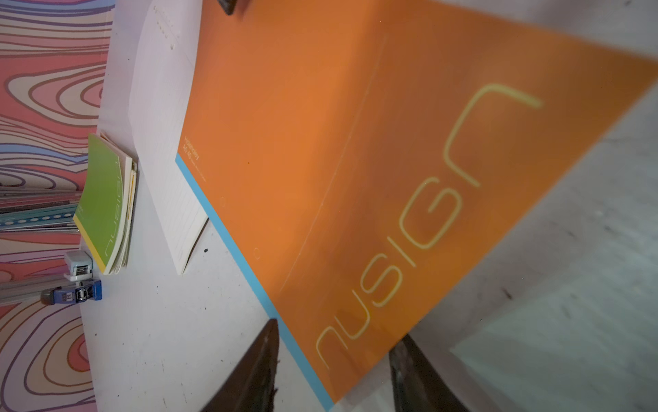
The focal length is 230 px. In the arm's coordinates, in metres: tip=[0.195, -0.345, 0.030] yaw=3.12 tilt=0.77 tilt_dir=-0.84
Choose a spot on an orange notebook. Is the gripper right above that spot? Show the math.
Orange notebook: pixel (320, 160)
Where the gripper would land: (349, 319)
Offset right in the picture ~ -0.007 m
Offset up in the picture ~ 0.069 m
Picture right, in the arm's axes = (cos(yaw), sin(yaw)) = (cos(3.12), sin(3.12)) = (-1.000, 0.022)
Picture up, in the arm's axes = (-sin(yaw), cos(yaw)) = (-0.022, -1.000)
Move = offset right * picture right + offset up * picture up = -0.007 * (-1.000, 0.022) + 0.069 * (-0.022, -1.000) = (0.005, -0.069) m
Goal = tip + move = (0.195, -0.345) + (0.005, -0.069) = (0.200, -0.414) m
Length of the move = sqrt(0.005**2 + (-0.069)**2) = 0.069 m
Lined up (within 0.02 m)? 0.069 >= 0.02, so no
